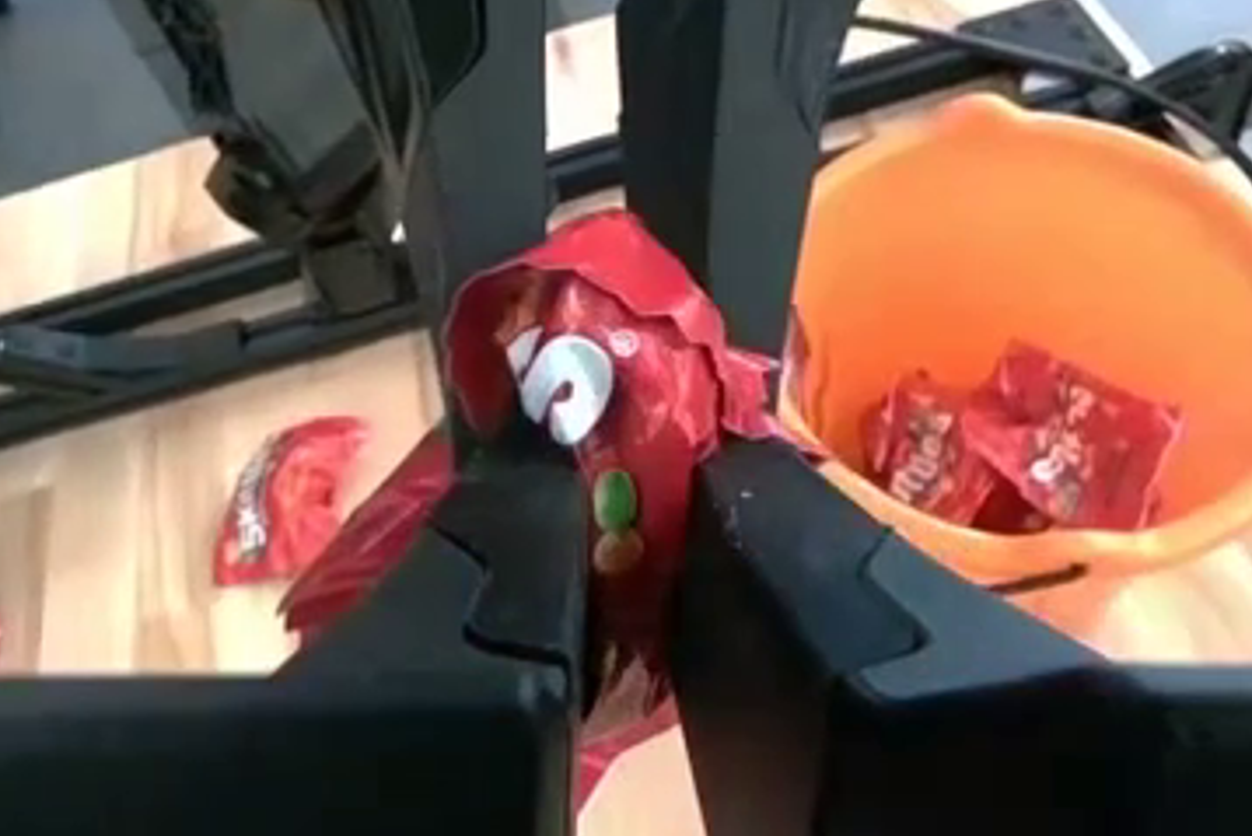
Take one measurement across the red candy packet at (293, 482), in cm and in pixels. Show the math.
Actual size: about 7.3 cm
Opposite edges: (263, 578), (313, 421)
Size in pixels = sqrt((313 - 263)^2 + (578 - 421)^2) = 165 px
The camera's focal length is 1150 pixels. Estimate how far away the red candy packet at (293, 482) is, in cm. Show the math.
Distance from the camera = focal length * actual size / size in pixels = 1150 * 7.3 / 165 = 50.9 cm
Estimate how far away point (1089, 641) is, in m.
0.41
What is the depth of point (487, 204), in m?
0.10
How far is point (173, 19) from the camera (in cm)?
44.0
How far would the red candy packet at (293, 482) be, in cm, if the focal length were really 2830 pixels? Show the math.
Distance from the camera = focal length * actual size / size in pixels = 2830 * 7.3 / 165 = 125.2 cm
